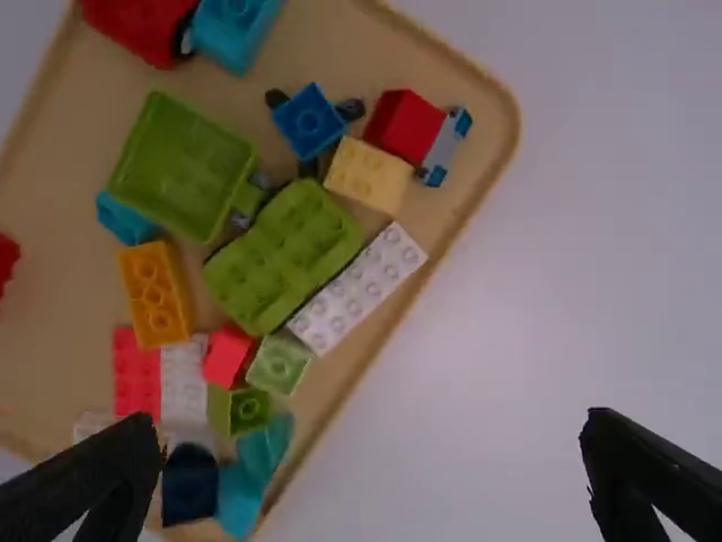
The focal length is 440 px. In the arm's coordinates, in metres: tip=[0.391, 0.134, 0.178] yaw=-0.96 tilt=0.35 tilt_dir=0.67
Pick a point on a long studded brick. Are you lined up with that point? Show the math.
Long studded brick: pixel (354, 288)
Going straight down, the gripper lands at: (377, 299)
Error right in the image ≈ -0.014 m
Error up in the image ≈ 0.008 m
Image right, in the arm's axes = (cos(yaw), sin(yaw)) = (cos(-0.96), sin(-0.96)) = (0.574, -0.819)
Image up, in the arm's axes = (-sin(yaw), cos(yaw)) = (0.819, 0.574)
Move = error right × image right + error up × image up = -0.014 × (0.574, -0.819) + 0.008 × (0.819, 0.574) = (-0.001, 0.016) m
New position = tip + move = (0.391, 0.134) + (-0.001, 0.016) = (0.390, 0.150) m
Length of the move = √((-0.001)² + 0.016²) = 0.016 m
Lined up (within 0.02 m)? 0.016 < 0.02, so yes
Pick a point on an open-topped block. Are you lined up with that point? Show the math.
Open-topped block: pixel (182, 167)
Going straight down, the gripper lands at: (377, 299)
Error right in the image ≈ -0.108 m
Error up in the image ≈ 0.079 m
Image right, in the arm's axes = (cos(yaw), sin(yaw)) = (cos(-0.96), sin(-0.96)) = (0.574, -0.819)
Image up, in the arm's axes = (-sin(yaw), cos(yaw)) = (0.819, 0.574)
Move = error right × image right + error up × image up = -0.108 × (0.574, -0.819) + 0.079 × (0.819, 0.574) = (0.003, 0.134) m
New position = tip + move = (0.391, 0.134) + (0.003, 0.134) = (0.394, 0.268) m
Length of the move = √(0.003² + 0.134²) = 0.134 m
Lined up (within 0.02 m)? 0.134 ≥ 0.02, so no
